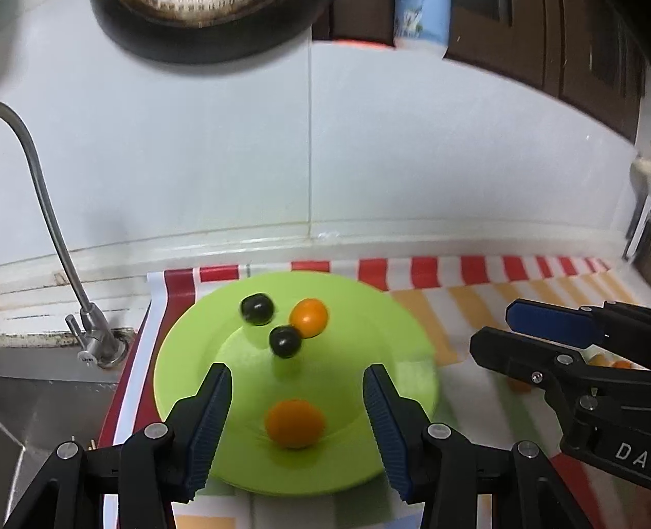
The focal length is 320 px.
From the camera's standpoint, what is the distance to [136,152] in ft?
0.82

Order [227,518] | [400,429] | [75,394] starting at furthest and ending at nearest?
[75,394]
[227,518]
[400,429]

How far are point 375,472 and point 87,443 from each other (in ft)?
0.76

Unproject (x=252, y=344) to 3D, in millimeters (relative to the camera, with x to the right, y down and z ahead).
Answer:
(-61, 67, 257)

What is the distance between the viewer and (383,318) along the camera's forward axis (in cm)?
27.8

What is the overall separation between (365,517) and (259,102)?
330mm

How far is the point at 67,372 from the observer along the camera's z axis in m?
0.23

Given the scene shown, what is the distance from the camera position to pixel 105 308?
29.1cm

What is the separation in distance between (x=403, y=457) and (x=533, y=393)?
23.5 cm

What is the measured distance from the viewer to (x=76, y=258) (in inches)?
11.16

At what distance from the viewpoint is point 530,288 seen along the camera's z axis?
35.9 centimetres

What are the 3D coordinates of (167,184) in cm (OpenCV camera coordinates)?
(-15.3, -8.2, 27.7)

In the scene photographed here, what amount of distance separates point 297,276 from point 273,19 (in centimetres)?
24.3

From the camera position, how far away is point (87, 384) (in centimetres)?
22.3

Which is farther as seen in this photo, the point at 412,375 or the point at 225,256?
the point at 225,256

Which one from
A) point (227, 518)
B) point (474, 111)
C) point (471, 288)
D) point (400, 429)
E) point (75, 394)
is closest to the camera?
point (400, 429)

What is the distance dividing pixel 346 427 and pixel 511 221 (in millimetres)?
358

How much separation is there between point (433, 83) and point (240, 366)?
0.32 meters

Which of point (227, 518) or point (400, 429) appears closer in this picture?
point (400, 429)

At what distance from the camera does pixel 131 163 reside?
255 millimetres

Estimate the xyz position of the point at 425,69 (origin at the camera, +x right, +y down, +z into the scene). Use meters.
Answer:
(0.103, -0.196, 0.262)

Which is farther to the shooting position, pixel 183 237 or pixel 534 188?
pixel 534 188

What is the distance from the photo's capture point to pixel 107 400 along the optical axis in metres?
0.21
